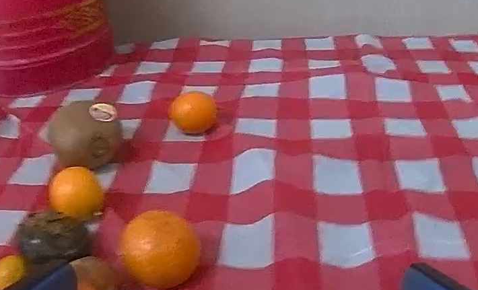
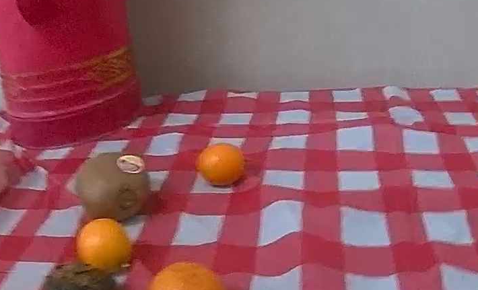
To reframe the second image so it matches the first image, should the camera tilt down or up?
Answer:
down
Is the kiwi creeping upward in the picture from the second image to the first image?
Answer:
yes
